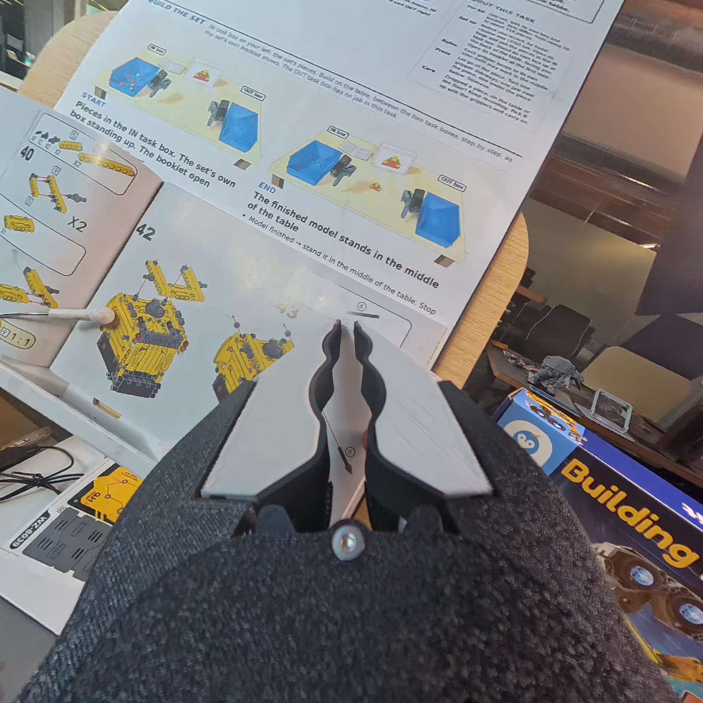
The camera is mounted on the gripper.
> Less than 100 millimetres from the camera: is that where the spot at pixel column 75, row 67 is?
No
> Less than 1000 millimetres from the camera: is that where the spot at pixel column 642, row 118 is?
No
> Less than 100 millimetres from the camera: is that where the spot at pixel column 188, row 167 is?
No
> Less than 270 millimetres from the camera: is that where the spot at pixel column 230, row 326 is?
Yes
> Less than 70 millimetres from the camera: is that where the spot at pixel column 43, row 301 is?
No
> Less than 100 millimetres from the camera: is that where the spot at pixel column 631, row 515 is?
No
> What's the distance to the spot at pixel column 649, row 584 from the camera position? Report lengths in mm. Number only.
225
